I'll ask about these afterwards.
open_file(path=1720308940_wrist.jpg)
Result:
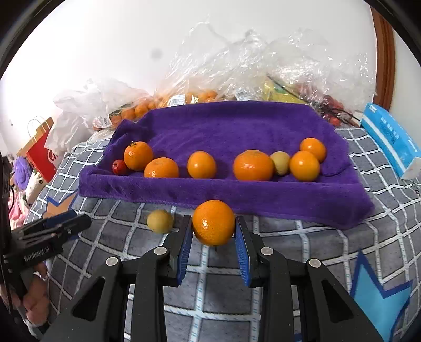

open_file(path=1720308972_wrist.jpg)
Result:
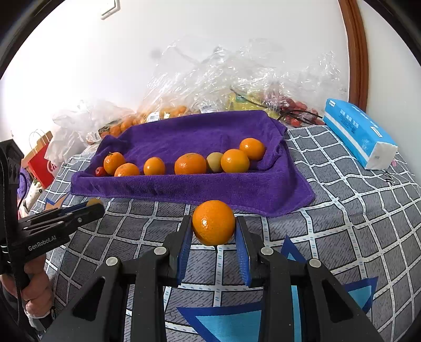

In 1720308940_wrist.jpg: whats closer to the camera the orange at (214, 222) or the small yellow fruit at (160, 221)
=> The orange
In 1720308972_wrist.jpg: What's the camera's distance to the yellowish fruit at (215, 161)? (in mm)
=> 207 millimeters
